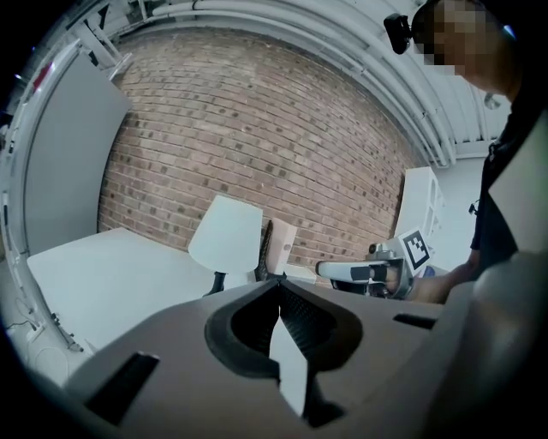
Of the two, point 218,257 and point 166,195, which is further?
point 166,195

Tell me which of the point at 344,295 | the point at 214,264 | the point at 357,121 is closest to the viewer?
the point at 344,295

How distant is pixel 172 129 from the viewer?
0.523 metres

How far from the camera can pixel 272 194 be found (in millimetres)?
701

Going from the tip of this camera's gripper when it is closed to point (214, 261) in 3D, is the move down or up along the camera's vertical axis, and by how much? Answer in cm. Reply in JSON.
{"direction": "down", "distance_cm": 5.1}

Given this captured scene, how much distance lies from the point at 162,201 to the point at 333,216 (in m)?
1.027

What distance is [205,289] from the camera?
1.402 ft

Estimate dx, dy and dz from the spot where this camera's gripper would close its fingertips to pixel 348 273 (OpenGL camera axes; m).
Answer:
(0.104, -0.034, -0.065)

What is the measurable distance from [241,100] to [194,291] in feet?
3.201

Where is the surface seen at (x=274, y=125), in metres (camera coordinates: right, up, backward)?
(-0.010, 0.520, -0.653)

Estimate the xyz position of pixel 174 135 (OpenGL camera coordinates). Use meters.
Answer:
(-0.561, 0.448, -0.532)

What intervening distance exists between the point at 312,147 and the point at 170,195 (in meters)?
0.858

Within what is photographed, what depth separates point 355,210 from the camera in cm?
85.4

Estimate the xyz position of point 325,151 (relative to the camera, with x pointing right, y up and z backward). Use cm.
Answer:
(31.6, 41.5, -74.5)

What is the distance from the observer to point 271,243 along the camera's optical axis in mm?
584

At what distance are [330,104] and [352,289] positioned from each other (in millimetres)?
1098

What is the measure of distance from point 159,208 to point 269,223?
619 mm

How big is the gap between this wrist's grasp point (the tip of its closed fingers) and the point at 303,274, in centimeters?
63.9

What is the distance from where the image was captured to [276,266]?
492mm

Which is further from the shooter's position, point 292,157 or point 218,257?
point 292,157

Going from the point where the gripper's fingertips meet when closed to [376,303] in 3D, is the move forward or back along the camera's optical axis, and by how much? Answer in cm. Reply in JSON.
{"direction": "back", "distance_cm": 5.8}

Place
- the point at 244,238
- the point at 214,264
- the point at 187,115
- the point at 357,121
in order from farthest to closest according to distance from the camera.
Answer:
the point at 357,121 → the point at 187,115 → the point at 244,238 → the point at 214,264

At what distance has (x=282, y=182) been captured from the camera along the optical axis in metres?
0.705

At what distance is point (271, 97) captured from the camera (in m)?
0.623

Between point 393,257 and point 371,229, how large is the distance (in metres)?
0.956

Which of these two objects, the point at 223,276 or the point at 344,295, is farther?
the point at 223,276

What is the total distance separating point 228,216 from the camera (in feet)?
1.000
